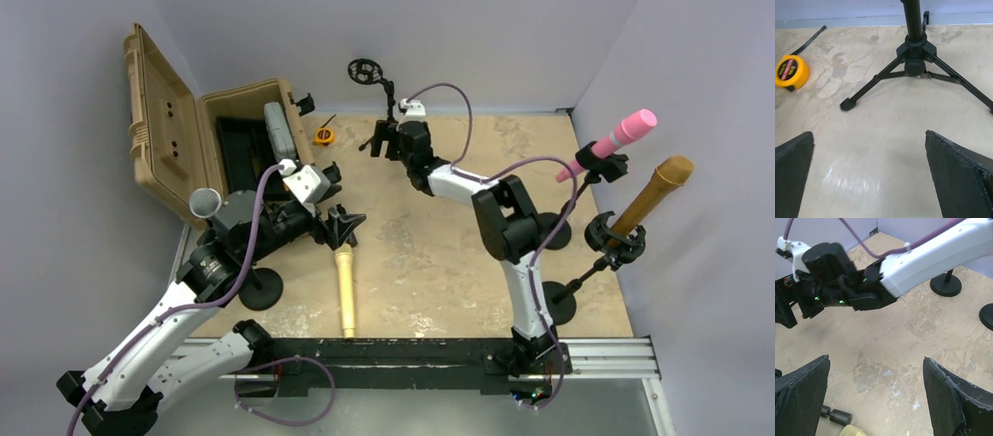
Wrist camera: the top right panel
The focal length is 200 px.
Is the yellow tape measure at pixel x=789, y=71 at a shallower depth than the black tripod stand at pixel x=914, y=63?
no
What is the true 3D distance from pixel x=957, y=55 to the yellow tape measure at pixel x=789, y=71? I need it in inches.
roughly 9.7 inches
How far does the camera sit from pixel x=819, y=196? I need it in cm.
roughly 24.0 centimetres
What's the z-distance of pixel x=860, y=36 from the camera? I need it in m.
roughly 0.315 metres
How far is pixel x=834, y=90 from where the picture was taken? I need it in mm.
roughly 291 millimetres
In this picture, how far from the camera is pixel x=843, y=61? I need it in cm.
roughly 30.6 centimetres
